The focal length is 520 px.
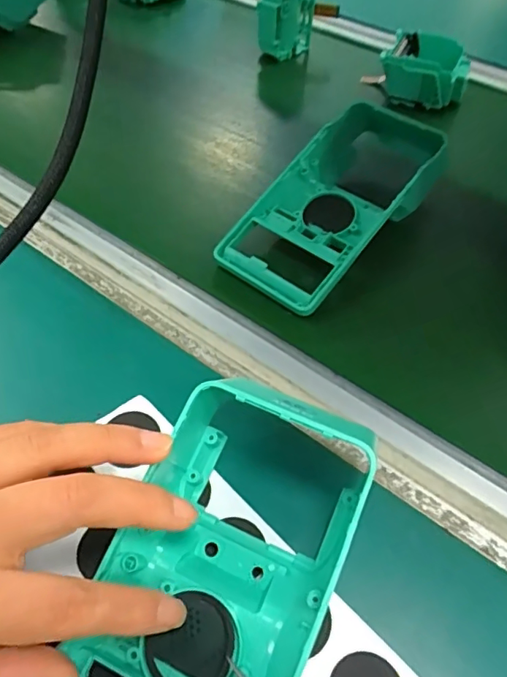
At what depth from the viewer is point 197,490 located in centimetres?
24.4

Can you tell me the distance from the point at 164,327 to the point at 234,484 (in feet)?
0.360

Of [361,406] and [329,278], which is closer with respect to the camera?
[361,406]

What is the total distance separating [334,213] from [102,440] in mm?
246

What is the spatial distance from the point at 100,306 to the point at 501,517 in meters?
0.248

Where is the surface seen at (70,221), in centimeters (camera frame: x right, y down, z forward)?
(-13.1, -8.4, 37.5)

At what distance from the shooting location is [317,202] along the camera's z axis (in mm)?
373

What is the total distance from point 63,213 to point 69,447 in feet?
0.802

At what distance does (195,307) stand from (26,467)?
0.163 meters

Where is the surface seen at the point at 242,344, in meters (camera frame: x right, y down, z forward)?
(-0.007, 0.004, 0.309)

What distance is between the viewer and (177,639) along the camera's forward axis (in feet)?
0.675

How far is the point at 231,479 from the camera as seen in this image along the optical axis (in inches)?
10.00

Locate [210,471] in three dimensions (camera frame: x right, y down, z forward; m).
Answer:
(-0.021, 0.063, 0.249)

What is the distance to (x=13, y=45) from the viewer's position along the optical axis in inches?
22.87

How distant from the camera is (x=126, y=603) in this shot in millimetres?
180

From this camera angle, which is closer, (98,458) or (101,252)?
(98,458)

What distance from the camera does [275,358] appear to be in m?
0.303

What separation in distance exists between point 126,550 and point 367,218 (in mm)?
256

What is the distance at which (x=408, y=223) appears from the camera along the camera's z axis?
389 millimetres

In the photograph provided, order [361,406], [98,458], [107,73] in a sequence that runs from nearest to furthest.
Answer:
[98,458]
[361,406]
[107,73]

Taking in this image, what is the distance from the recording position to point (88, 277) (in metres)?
0.340

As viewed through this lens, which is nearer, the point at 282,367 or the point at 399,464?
the point at 399,464

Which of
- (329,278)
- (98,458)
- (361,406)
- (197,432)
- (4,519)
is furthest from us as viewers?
(329,278)
